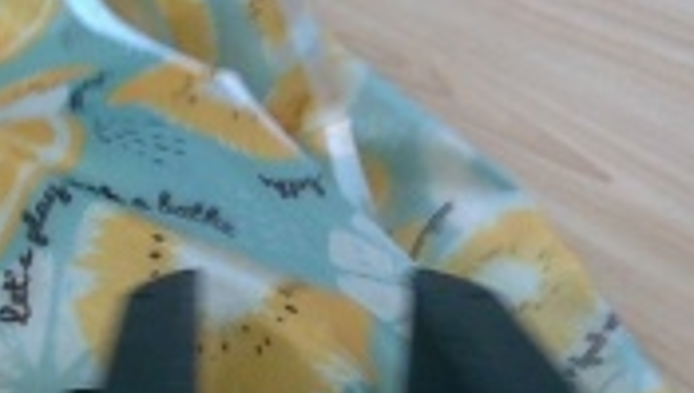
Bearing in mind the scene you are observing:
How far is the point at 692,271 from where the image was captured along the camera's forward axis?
0.301 m

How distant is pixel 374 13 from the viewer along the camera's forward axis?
0.398 m

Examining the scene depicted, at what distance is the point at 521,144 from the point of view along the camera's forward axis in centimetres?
34.2

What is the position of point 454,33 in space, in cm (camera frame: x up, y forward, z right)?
(6.9, 38.8, 4.4)

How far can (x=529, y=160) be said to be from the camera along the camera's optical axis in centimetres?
33.6

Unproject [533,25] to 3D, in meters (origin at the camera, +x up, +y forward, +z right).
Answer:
(0.072, 0.392, 0.077)

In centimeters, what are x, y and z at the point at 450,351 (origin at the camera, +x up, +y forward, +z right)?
(-1.6, 8.9, 1.0)

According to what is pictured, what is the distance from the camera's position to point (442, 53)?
37.9 centimetres

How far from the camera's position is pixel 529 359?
8.7 cm

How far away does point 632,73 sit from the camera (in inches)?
14.55

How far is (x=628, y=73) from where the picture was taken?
37.0 centimetres

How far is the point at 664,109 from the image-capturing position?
355 millimetres
